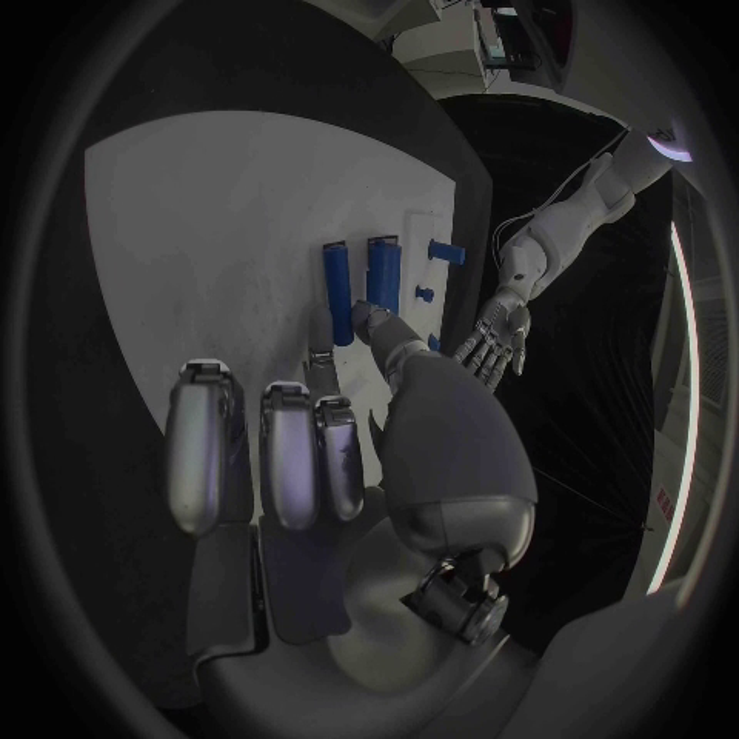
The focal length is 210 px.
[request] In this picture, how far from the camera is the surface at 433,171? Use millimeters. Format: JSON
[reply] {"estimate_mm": 212}
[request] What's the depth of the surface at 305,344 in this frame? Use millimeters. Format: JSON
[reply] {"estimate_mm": 144}
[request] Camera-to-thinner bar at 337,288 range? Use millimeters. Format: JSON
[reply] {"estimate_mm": 129}
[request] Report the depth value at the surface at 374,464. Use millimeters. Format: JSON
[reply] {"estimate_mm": 302}
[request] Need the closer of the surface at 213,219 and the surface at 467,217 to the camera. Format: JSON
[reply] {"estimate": "surface at 213,219"}
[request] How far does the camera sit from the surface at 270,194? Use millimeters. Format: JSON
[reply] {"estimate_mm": 93}
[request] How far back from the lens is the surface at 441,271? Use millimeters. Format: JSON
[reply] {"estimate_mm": 298}
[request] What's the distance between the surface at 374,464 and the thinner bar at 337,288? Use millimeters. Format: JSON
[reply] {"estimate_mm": 236}
